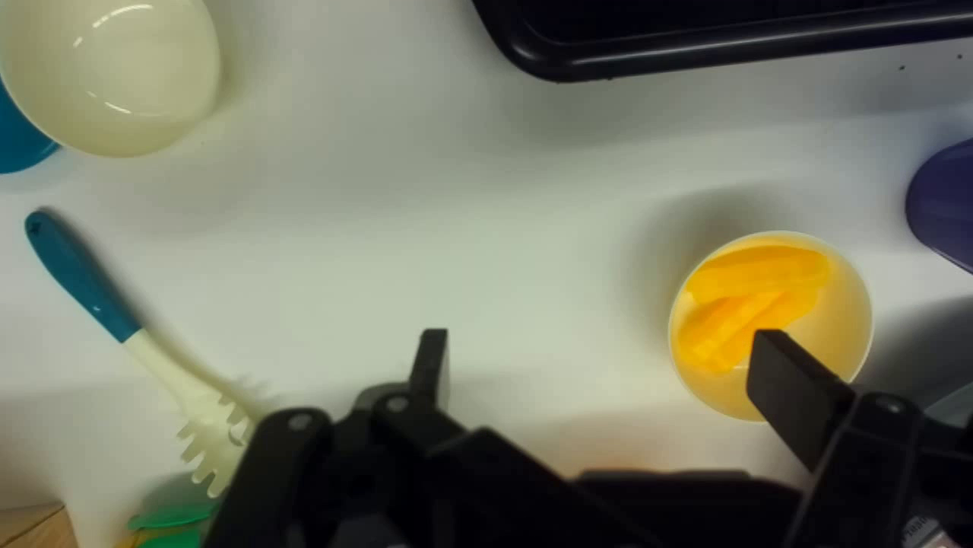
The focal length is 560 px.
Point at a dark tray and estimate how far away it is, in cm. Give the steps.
Position in the image: (684, 57)
Opposite edges: (493, 41), (933, 41)
Size in the image = 933 - 493 = 440 px
Actual size ≈ 16.8 cm
Distance from the camera = focal length · actual size / size in the image = 560 · 16.8 / 440 = 21.4 cm
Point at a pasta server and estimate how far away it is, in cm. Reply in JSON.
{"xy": [83, 281], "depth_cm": 26.1}
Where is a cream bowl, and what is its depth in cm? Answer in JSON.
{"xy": [835, 335], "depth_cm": 23.6}
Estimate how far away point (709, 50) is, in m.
0.21
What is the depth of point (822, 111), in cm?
24.2
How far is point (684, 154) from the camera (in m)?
0.25
